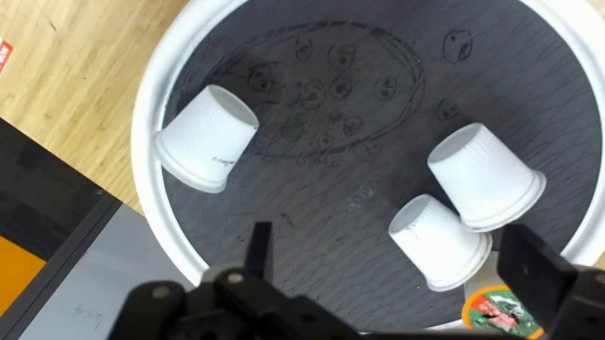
estimated 3D distance, the spot at pixel [459, 94] to the spot at pixel [349, 205]: 10 cm.
the spot at pixel [302, 108] depth: 25 cm.
the spot at pixel [459, 94] depth: 23 cm.
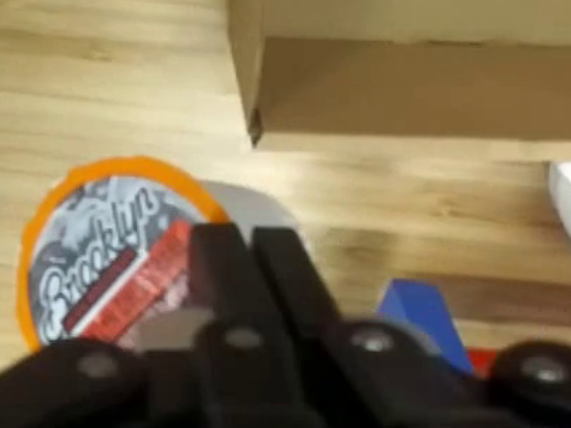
estimated 3D distance, the spot at pixel [60, 14] to the spot at pixel [240, 125]: 7 cm.
the spot at pixel [437, 394] depth: 12 cm.
the spot at pixel [240, 125] depth: 36 cm.
